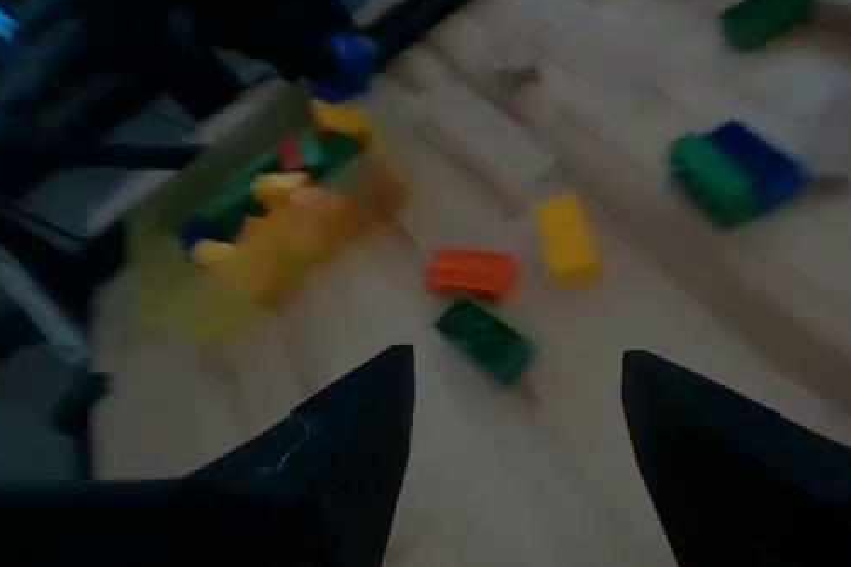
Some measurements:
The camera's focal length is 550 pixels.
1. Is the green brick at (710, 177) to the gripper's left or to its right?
Right
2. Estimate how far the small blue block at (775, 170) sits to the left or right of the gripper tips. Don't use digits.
Right one hundred seventy-two millimetres
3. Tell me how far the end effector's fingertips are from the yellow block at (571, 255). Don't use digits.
Two hundred sixty-one millimetres
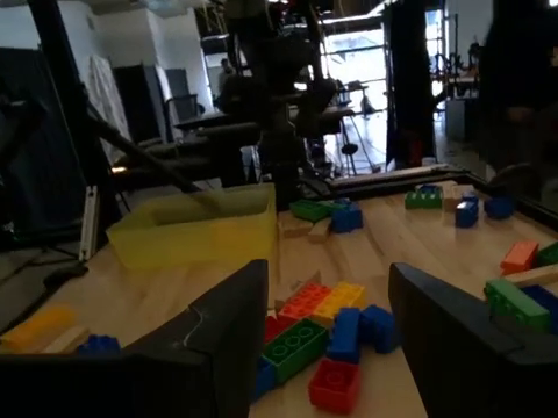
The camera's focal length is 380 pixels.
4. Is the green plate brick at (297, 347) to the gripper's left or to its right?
Left
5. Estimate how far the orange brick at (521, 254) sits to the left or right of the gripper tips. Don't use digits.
Right two hundred thirty-five millimetres
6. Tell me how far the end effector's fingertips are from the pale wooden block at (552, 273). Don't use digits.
Three hundred seventy-six millimetres
